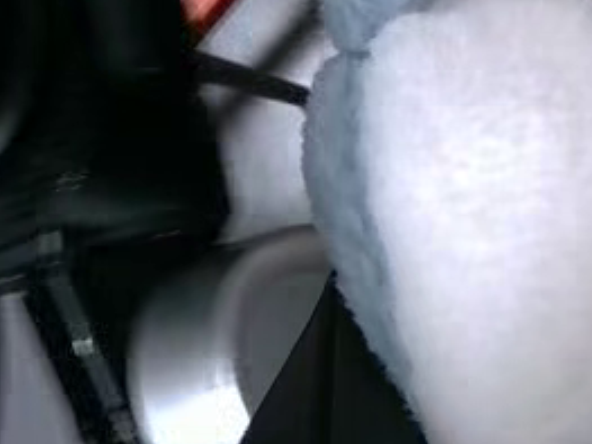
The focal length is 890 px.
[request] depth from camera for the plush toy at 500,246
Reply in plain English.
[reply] Somewhere near 62 millimeters.
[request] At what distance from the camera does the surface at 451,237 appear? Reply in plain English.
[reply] It's 62 millimeters away.
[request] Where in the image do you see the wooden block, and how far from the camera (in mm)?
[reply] I can't see the wooden block here.
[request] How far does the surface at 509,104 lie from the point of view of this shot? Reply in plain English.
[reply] 61 millimeters.
